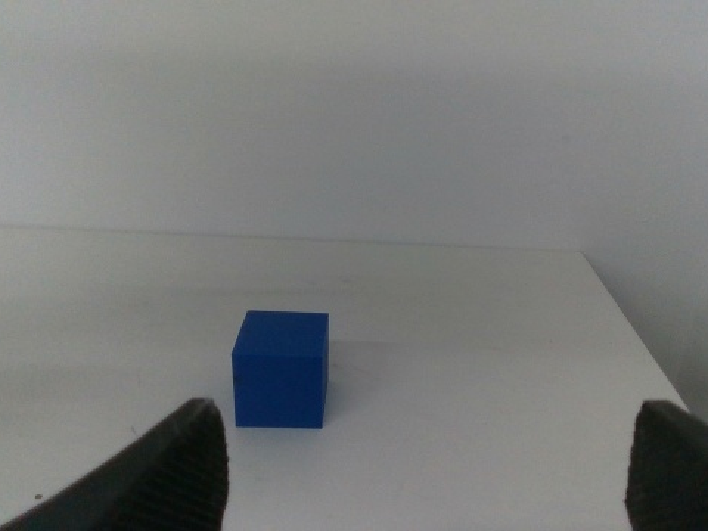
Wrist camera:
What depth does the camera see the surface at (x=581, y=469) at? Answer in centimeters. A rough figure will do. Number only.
36
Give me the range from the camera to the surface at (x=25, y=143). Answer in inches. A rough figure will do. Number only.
25
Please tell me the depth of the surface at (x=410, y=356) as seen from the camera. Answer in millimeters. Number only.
473
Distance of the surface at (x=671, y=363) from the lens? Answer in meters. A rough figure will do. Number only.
0.71
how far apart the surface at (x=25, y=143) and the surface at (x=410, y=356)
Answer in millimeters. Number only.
422
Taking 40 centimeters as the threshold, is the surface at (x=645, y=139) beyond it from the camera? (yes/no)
yes
